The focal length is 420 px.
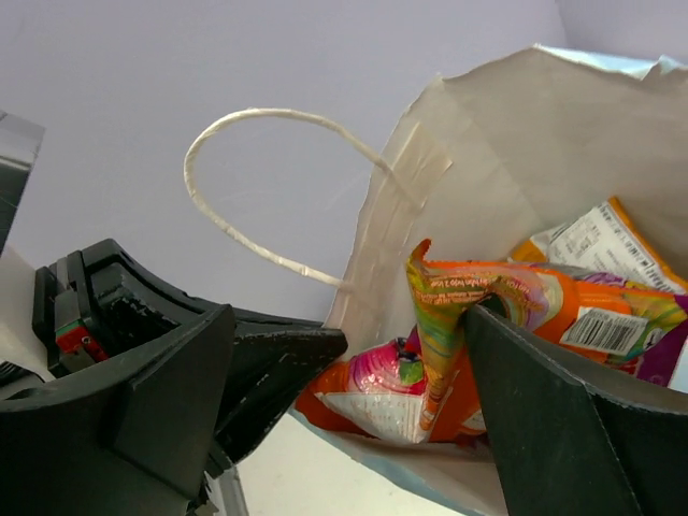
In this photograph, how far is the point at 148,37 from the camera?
346 mm

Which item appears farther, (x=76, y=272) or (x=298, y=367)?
(x=298, y=367)

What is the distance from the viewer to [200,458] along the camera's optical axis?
4.61 inches

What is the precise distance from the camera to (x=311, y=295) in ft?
1.86

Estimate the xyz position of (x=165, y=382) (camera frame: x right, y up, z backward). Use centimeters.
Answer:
(-4.2, -2.6, -9.5)

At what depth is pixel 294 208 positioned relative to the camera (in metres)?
0.49

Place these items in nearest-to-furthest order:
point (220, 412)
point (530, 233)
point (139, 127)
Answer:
point (220, 412), point (530, 233), point (139, 127)

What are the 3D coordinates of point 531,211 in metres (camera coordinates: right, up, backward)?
(0.134, 0.040, -0.315)

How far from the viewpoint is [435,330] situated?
15.5 centimetres

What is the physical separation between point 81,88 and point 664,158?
0.41m

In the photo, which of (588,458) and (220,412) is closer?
(588,458)

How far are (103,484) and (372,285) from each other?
0.631 ft

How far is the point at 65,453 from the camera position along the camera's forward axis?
6.3 cm

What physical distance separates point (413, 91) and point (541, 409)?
450mm

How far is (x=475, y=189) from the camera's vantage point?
11.40 inches

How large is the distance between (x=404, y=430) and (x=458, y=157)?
0.17 metres

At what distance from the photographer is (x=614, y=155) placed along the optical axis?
23.8cm

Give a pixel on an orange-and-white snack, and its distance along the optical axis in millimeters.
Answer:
(450,323), 152 millimeters
